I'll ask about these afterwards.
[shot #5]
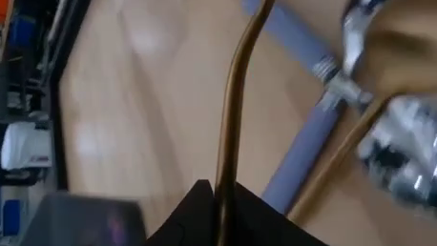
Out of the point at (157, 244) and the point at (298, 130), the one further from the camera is the point at (298, 130).
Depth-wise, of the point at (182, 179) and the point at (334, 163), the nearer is the point at (334, 163).
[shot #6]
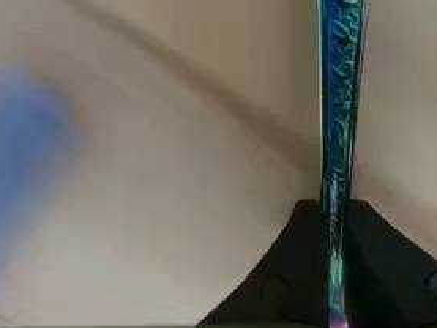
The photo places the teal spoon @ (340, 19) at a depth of 3.5in.
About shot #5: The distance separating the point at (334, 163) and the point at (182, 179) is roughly 4.9in.
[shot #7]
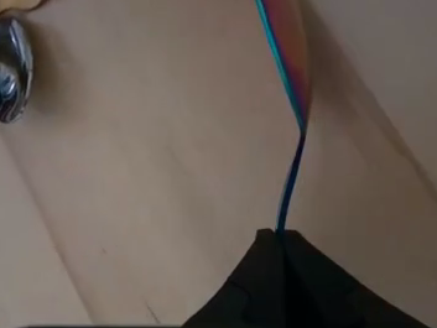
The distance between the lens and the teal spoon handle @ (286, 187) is 4.8in.
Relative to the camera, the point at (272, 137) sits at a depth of 4.9in.
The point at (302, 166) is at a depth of 4.8in.
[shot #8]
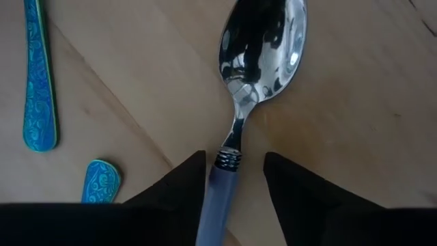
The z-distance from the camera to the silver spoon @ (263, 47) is 3.8in.
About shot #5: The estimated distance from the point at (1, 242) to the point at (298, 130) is 213.4in.
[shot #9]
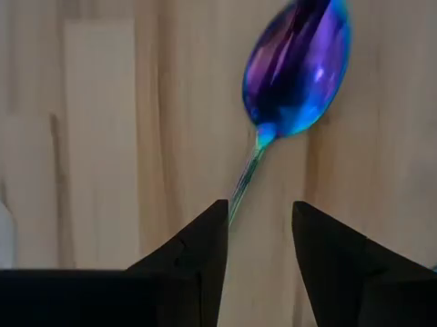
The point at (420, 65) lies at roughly 5.3in from the camera.
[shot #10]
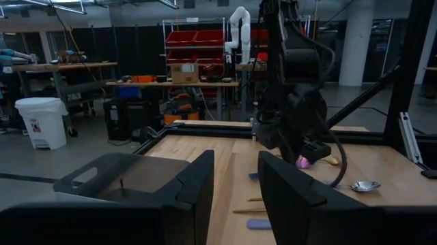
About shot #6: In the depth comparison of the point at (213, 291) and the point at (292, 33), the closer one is the point at (292, 33).
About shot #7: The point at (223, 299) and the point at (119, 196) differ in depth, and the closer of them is the point at (223, 299).
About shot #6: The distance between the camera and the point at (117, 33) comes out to 3.8in.
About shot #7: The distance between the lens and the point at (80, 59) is 6.4in.
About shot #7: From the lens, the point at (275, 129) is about 4.9in away.
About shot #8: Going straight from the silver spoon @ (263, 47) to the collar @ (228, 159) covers 2.1in.
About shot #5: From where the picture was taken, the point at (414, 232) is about 4.9in away.
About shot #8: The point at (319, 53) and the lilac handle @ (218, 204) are 3.4in apart.
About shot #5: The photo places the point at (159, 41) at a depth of 11.7in.
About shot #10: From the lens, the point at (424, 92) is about 179.6in away.
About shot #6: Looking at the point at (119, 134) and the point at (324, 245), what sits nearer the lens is the point at (324, 245).
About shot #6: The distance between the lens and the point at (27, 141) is 4.2in.
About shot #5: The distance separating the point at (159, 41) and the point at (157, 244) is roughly 10.3in.
